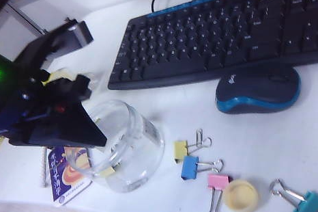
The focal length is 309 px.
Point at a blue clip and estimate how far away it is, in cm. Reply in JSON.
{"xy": [190, 167], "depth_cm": 35.0}
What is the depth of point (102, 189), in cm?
41.7
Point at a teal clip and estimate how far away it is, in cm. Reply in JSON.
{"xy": [306, 207], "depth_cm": 26.1}
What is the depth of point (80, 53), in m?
0.673
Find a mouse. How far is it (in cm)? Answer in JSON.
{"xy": [260, 88], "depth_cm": 32.9}
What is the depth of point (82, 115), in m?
0.328
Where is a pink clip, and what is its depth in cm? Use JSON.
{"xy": [218, 181], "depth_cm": 32.1}
